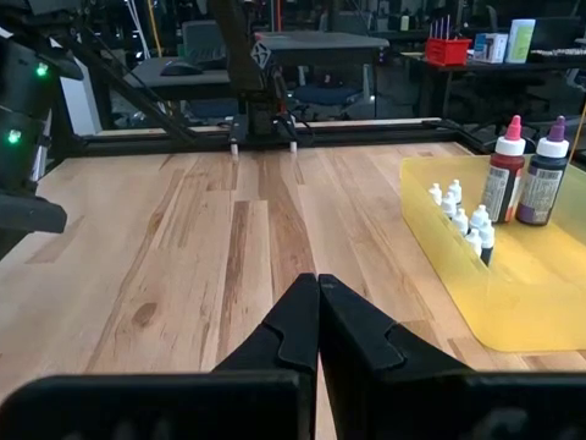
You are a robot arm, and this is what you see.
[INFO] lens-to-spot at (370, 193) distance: 558 millimetres
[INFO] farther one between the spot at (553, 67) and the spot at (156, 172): The spot at (553, 67)
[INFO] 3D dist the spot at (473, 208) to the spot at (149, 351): 401 millimetres
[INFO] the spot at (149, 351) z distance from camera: 300 millimetres
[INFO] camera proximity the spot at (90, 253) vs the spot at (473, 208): The spot at (90, 253)
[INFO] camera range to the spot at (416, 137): 764 millimetres
